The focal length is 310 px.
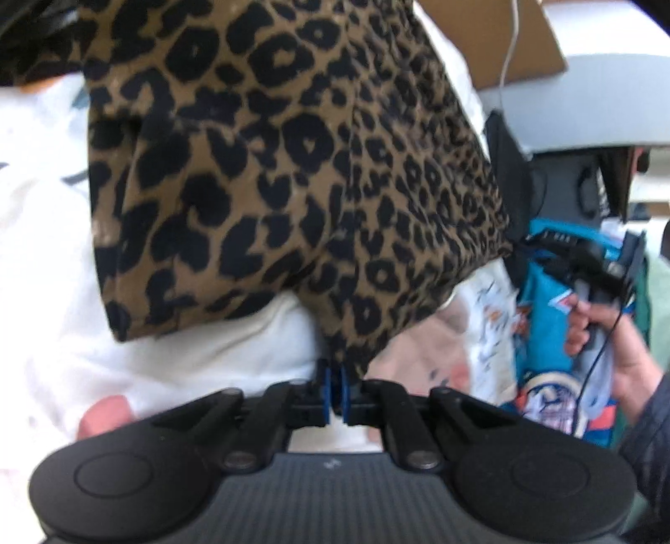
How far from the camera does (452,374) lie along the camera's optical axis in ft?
0.978

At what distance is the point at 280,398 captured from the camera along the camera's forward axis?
0.089 metres

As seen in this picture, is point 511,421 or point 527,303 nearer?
point 511,421

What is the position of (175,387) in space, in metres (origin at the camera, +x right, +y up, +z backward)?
(-0.069, -0.042, -0.117)

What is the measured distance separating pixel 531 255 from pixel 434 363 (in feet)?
0.656

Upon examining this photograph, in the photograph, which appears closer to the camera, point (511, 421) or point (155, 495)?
point (155, 495)

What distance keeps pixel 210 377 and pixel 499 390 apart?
52.6 centimetres

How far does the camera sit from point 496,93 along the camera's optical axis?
0.444 metres

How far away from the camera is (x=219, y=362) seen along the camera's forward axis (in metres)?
0.130

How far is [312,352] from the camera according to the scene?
159 millimetres

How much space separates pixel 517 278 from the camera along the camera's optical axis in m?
0.532

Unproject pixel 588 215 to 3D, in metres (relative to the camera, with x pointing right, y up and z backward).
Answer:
(0.840, 0.247, -0.719)

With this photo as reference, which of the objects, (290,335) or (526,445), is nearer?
(526,445)

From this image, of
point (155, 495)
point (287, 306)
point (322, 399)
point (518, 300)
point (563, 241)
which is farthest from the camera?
point (518, 300)

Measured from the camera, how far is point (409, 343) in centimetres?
25.0

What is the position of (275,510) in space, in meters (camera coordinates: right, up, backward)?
(-0.010, -0.039, -0.043)

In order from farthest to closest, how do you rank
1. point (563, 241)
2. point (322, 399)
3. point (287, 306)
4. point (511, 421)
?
point (563, 241)
point (287, 306)
point (322, 399)
point (511, 421)

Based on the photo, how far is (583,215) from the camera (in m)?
0.727

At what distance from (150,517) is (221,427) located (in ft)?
0.129

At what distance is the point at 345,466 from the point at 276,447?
19 mm

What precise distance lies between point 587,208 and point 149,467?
1122 millimetres

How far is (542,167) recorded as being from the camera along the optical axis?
2.273 ft

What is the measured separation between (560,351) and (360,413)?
573mm
